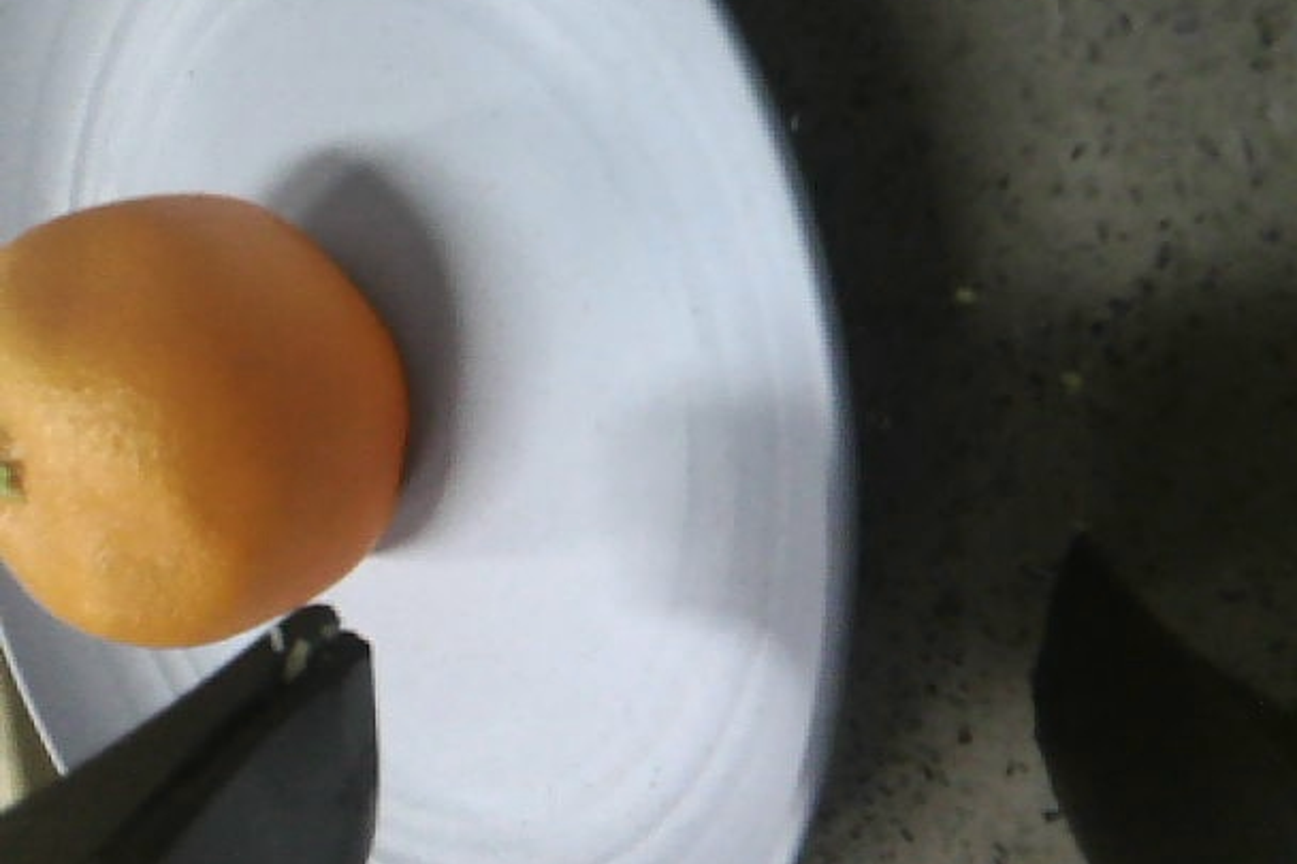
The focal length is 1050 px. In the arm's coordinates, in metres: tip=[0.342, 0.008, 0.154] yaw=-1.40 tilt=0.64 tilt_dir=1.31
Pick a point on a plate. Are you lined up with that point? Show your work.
Plate: at (495, 97)
Where the gripper would land if it went straight down: (805, 614)
Error right in the picture ~ -0.060 m
Error up in the picture ~ 0.073 m
Picture right, in the arm's axes = (cos(yaw), sin(yaw)) = (cos(-1.40), sin(-1.40)) = (0.170, -0.985)
Picture up, in the arm's axes = (-sin(yaw), cos(yaw)) = (0.985, 0.170)
Move = error right * picture right + error up * picture up = -0.060 * (0.170, -0.985) + 0.073 * (0.985, 0.170) = (0.062, 0.072) m
Target = tip + move = (0.342, 0.008) + (0.062, 0.072) = (0.404, 0.080) m
Distance to move = sqrt(0.062**2 + 0.072**2) = 0.095 m
Lined up (within 0.02 m)? 0.095 >= 0.02, so no
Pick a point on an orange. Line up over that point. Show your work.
Orange: at (205, 395)
Where the gripper would land if it went straight down: (805, 614)
Error right in the picture ~ -0.080 m
Error up in the picture ~ 0.028 m
Picture right, in the arm's axes = (cos(yaw), sin(yaw)) = (cos(-1.40), sin(-1.40)) = (0.170, -0.985)
Picture up, in the arm's axes = (-sin(yaw), cos(yaw)) = (0.985, 0.170)
Move = error right * picture right + error up * picture up = -0.080 * (0.170, -0.985) + 0.028 * (0.985, 0.170) = (0.014, 0.084) m
Target = tip + move = (0.342, 0.008) + (0.014, 0.084) = (0.356, 0.092) m
Distance to move = sqrt(0.014**2 + 0.084**2) = 0.085 m
Lined up before the move (within 0.02 m)? 0.085 >= 0.02, so no
